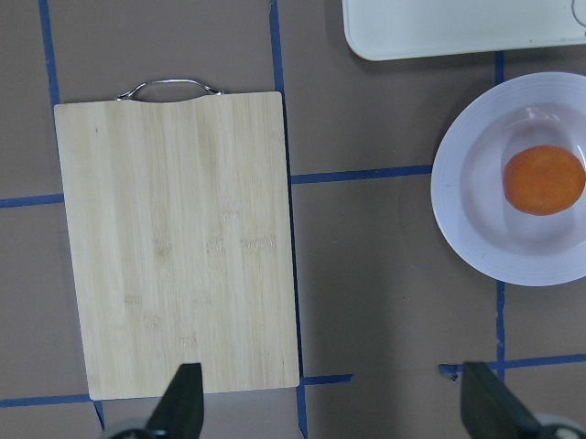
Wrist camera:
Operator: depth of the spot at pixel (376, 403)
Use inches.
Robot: About 19.8 in.
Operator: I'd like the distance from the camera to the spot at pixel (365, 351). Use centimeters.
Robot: About 49.5 cm.
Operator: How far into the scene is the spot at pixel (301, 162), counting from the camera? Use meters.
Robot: About 0.465 m.
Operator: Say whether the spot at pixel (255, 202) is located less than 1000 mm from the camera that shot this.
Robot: Yep.
